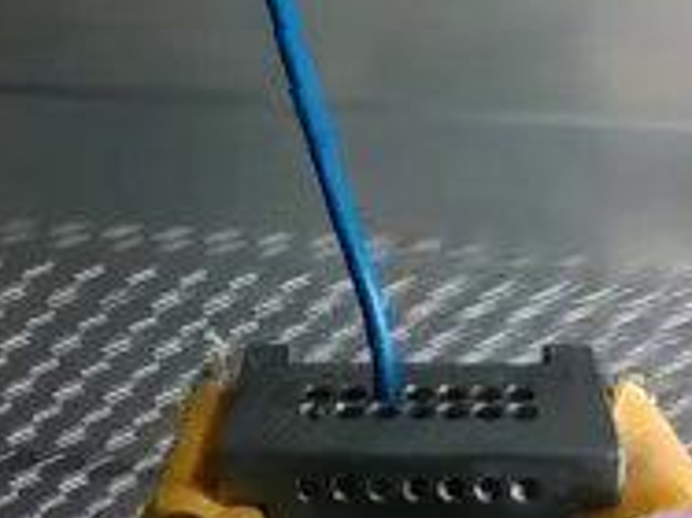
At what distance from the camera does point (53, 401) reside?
456mm

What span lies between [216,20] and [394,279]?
0.118 meters

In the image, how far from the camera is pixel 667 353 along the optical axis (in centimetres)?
43.5

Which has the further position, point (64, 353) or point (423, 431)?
point (64, 353)

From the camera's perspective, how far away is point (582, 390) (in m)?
0.122

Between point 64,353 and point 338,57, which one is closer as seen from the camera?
point 338,57

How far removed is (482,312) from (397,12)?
0.120 m

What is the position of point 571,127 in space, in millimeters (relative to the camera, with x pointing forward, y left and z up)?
(415, -85, 49)

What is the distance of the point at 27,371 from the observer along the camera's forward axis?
0.453 meters

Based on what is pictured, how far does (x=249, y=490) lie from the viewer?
114 millimetres

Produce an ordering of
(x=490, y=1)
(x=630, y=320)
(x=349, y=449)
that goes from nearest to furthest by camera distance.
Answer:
(x=349, y=449), (x=490, y=1), (x=630, y=320)

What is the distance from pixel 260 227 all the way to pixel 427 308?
7.2cm

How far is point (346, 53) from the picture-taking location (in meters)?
0.414

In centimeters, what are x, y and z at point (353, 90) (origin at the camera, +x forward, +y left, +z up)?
(41.7, -0.3, 6.3)

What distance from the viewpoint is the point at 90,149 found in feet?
1.406

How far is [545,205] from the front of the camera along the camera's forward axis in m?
0.423

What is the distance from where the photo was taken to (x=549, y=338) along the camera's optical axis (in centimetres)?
43.7

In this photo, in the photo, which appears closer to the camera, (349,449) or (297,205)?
(349,449)

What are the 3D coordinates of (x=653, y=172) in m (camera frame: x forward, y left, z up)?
(0.418, -0.116, 0.033)

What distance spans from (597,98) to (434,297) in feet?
0.323

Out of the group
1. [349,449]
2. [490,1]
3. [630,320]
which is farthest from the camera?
[630,320]

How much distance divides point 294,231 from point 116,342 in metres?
0.085

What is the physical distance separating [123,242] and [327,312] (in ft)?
0.274
